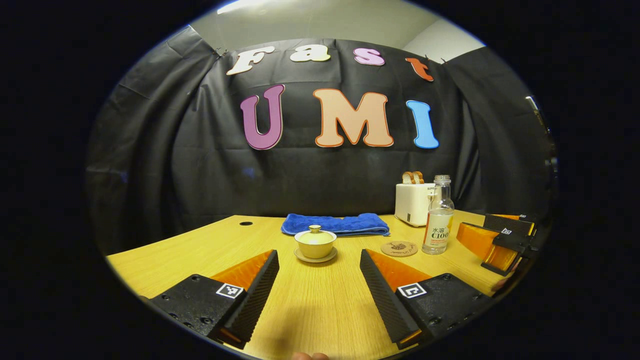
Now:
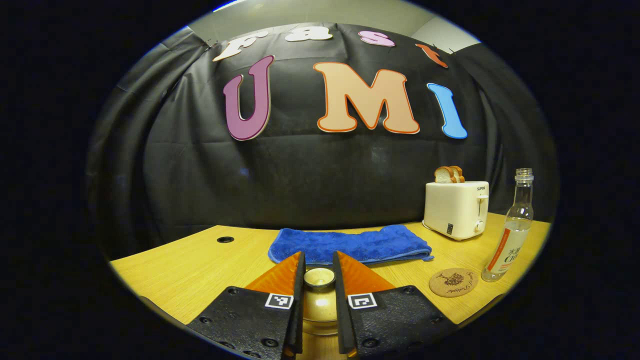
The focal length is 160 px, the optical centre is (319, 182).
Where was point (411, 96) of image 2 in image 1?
[390, 115]
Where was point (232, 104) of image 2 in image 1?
[250, 120]
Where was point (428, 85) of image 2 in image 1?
[407, 102]
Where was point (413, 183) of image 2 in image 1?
[385, 184]
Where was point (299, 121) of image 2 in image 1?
[302, 137]
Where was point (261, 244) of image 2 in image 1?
[275, 224]
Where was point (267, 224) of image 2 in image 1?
[276, 212]
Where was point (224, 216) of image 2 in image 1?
[242, 207]
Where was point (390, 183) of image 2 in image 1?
[368, 183]
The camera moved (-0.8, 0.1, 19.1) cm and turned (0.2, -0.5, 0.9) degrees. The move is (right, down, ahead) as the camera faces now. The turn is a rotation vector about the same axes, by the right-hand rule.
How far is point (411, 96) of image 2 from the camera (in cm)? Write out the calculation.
In image 1: (390, 115)
Lens distortion: too large to triangulate
Estimated depth ≈ 42.0 cm
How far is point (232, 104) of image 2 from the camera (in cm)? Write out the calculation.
In image 1: (250, 120)
Lens distortion: too large to triangulate
Estimated depth ≈ 45.5 cm
